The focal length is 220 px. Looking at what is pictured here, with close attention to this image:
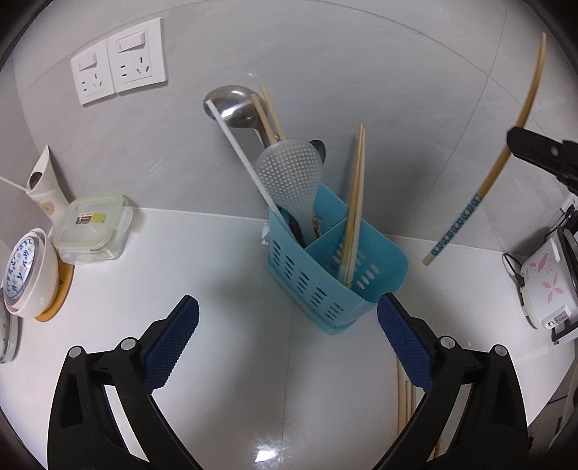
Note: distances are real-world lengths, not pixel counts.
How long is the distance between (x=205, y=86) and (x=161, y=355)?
263 mm

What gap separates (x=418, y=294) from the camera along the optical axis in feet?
1.092

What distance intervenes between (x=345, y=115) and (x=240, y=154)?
5.53 inches

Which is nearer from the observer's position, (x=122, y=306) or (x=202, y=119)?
(x=202, y=119)

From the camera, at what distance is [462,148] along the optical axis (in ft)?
0.743

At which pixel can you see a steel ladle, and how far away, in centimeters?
(235,108), 17.2 centimeters

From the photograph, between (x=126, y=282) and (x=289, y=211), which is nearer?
(x=289, y=211)

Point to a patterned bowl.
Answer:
(26, 273)

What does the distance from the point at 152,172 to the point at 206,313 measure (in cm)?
24.1

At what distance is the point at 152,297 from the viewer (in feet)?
0.944

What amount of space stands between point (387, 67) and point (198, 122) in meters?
0.236

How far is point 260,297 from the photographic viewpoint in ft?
1.019

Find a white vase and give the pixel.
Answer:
(45, 184)

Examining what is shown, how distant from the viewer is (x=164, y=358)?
70mm

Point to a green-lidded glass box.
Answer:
(92, 225)

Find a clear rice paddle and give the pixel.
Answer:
(289, 177)

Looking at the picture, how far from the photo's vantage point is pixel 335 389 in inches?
9.48

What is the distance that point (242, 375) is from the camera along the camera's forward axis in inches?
9.59

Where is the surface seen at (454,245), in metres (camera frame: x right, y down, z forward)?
(0.390, 0.019, 0.407)

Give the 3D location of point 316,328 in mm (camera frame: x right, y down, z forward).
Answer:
(43, 127, 292)

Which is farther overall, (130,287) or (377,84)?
(130,287)

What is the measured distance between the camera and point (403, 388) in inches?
9.36

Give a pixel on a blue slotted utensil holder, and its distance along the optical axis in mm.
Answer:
(335, 267), 268 mm
